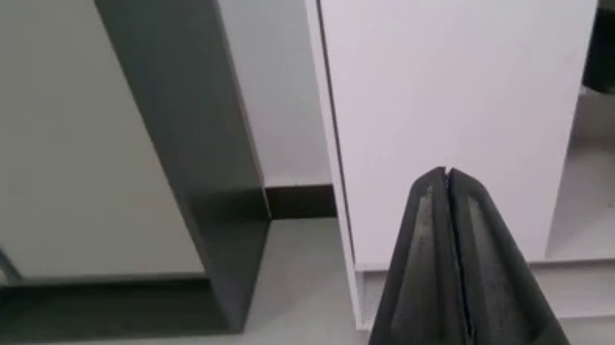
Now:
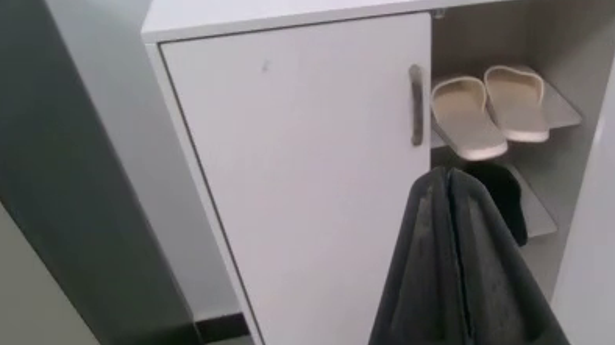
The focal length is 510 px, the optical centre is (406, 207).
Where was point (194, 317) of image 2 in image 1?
[265, 182]
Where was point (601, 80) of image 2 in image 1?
out of view
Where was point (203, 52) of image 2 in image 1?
out of view
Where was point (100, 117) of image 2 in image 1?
out of view
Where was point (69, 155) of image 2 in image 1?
out of view
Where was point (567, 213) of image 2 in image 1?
out of view
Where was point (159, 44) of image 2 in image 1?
out of view
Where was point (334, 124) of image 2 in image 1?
out of view
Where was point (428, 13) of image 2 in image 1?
out of view
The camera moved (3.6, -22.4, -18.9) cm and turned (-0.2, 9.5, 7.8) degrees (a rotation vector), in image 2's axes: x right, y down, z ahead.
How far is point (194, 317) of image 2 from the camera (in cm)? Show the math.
Match in image 1: (265, 182)
Lens distortion: small
Without the rotation = (265, 182) rotated by (0.2, -9.5, -7.8) degrees = (166, 205)
Disparity in y = 205 - 317 = -112 px
Pixels from centre = 205 - 207 = -2 px
Depth = (focal length × move down - pixels from centre × move ahead) / disparity = (510 × (-22.4) - (-2) × (-18.9)) / (-112) = (-11424 - 37.8) / (-112) = -11461.8 / (-112) = 102.3 cm
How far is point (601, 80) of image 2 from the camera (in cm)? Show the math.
Match in image 1: out of view, so can't triangulate
Estimated depth ≈ 62.7 cm
